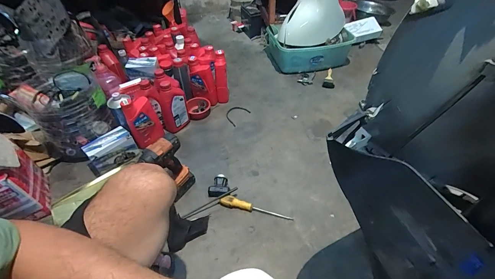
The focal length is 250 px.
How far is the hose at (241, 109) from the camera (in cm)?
118.7
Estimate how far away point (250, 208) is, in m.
0.819
